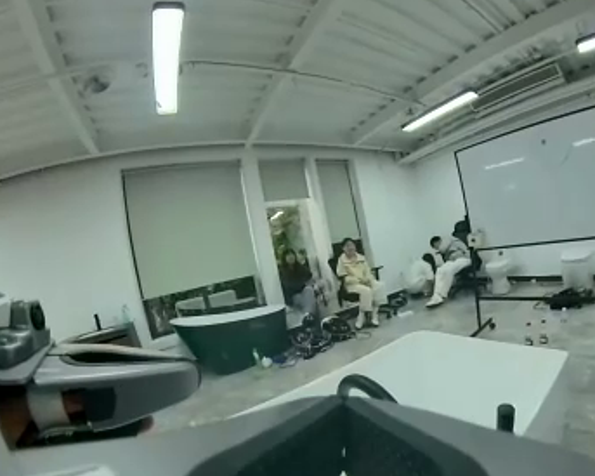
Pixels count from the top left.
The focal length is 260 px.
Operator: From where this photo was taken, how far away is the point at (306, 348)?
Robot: Approx. 2.56 m
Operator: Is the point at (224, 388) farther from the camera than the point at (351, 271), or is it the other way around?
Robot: The point at (351, 271)
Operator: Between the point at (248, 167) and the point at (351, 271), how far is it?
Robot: Approx. 1.95 m
